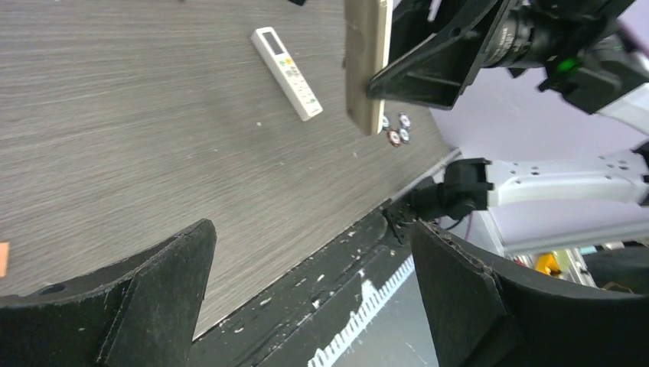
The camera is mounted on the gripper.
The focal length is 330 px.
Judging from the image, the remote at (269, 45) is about 15.1cm long.
